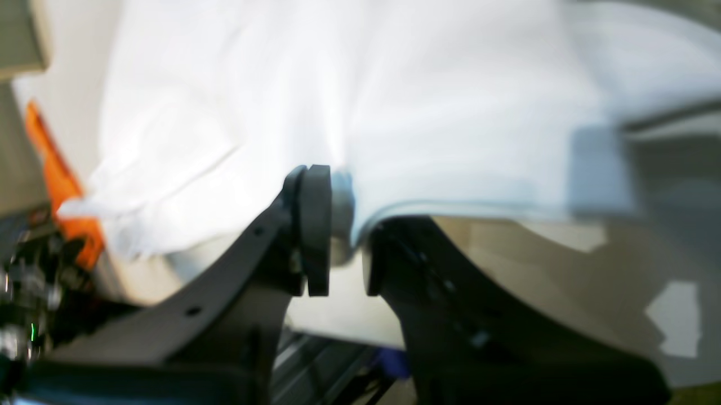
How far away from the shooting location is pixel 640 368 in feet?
0.13

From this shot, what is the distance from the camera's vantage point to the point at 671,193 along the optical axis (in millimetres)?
93

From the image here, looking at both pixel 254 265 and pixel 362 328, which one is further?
pixel 362 328

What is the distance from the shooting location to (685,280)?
0.10m

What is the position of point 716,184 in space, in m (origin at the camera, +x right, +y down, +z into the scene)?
(0.101, -0.005, 0.085)

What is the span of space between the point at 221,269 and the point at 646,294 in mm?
134

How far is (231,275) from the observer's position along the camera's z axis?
0.218ft

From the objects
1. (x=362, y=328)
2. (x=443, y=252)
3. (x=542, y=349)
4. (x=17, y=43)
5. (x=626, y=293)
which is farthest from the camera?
(x=17, y=43)

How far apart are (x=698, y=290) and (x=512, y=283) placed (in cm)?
5.5

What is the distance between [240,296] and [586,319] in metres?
0.13

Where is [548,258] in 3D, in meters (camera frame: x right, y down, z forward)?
(0.073, 0.021, 0.119)

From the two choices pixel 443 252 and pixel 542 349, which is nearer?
pixel 542 349

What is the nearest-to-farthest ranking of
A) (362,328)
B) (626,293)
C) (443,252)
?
1. (443,252)
2. (626,293)
3. (362,328)

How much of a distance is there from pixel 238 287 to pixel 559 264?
115 mm

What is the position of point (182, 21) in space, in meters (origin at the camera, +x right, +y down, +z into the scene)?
(-0.123, -0.125, 0.211)

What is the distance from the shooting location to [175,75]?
0.762 feet

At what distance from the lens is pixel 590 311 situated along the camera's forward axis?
0.383 feet

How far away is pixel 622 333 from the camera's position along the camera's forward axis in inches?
4.42

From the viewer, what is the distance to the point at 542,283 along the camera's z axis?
12.4cm

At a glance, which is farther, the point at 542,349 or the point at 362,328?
the point at 362,328

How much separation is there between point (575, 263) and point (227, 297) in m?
0.12

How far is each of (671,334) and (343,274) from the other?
14.9 centimetres

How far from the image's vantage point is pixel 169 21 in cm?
22.0
